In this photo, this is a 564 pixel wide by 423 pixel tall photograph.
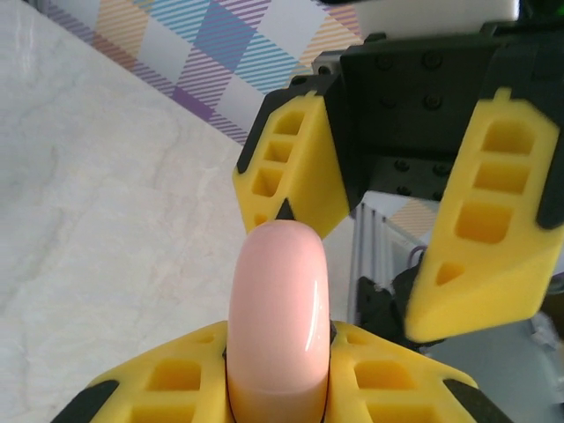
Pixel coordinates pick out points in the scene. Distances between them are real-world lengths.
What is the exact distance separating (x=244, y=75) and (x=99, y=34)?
11.48 inches

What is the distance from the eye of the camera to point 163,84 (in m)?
0.687

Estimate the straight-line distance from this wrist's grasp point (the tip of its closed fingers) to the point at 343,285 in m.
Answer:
0.481

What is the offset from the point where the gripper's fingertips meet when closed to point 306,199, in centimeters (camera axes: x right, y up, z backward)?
(0.9, 4.0, -2.4)

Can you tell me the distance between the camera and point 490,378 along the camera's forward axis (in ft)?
1.960

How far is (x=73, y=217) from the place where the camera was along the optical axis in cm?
38.4

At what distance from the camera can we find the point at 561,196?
74 millimetres

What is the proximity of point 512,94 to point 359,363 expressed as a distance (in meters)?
0.078

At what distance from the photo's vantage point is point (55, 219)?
14.60 inches

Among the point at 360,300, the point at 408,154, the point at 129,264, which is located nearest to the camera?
the point at 408,154

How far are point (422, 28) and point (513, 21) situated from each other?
2.9 cm

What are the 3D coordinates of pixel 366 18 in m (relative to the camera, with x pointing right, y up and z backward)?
(0.035, 0.077, -0.136)

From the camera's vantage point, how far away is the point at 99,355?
314 millimetres

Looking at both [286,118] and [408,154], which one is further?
[408,154]

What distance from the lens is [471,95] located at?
0.115 metres

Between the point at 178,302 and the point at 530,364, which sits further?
the point at 530,364

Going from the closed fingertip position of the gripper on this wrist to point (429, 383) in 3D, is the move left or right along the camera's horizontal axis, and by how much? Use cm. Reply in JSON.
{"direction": "right", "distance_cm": 2.7}

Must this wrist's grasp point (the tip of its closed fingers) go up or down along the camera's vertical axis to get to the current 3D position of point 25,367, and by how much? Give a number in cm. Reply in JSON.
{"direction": "down", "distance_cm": 9.2}

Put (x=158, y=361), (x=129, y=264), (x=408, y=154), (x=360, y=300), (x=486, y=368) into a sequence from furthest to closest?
(x=486, y=368) → (x=360, y=300) → (x=129, y=264) → (x=408, y=154) → (x=158, y=361)

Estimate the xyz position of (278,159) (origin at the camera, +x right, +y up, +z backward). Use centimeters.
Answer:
(0.1, 1.9, -12.3)

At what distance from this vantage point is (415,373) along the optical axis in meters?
0.067

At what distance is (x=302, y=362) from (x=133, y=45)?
2.422ft

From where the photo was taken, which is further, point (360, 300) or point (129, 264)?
point (360, 300)

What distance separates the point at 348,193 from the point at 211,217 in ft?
1.211

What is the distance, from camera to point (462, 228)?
8.4 cm

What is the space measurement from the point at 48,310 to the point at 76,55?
1.433 feet

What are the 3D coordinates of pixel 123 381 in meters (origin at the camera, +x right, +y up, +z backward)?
(-0.028, -0.031, -0.062)
